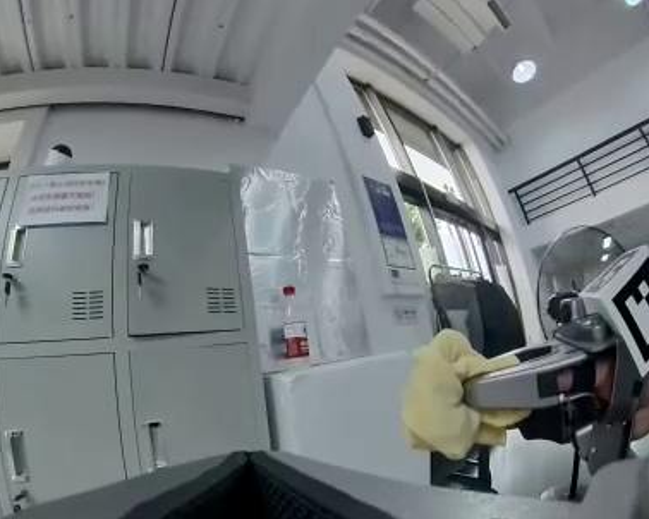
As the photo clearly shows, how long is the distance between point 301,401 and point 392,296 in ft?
4.109

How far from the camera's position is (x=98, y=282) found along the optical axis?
405mm

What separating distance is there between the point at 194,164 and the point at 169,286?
37.52 inches

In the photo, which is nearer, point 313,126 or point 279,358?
point 279,358

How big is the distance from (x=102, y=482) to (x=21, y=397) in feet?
0.782

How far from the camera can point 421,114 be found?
469.1 cm

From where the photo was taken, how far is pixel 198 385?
0.445m

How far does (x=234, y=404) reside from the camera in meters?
0.474

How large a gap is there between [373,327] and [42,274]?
57.83 inches

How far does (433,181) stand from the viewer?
144.97 inches

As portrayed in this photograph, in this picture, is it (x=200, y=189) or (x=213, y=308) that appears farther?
(x=200, y=189)

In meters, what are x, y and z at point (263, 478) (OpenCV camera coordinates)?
(-0.018, 0.084, 0.076)

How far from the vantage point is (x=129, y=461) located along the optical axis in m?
0.297

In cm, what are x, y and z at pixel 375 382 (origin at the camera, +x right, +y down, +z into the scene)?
(14.8, 31.6, 65.7)

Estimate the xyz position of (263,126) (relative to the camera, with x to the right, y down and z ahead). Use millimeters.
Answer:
(-334, -842, 1580)

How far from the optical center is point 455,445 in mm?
175

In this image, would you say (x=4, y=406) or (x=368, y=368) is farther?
(x=368, y=368)

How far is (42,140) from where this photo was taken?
0.786 meters

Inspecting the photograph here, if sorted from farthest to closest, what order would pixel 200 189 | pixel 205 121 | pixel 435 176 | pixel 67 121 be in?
1. pixel 435 176
2. pixel 205 121
3. pixel 67 121
4. pixel 200 189

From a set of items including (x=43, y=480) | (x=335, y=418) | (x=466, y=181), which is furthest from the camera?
(x=466, y=181)

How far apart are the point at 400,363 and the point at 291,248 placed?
1.586ft

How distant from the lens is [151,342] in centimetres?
42.4

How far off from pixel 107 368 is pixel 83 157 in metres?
1.131
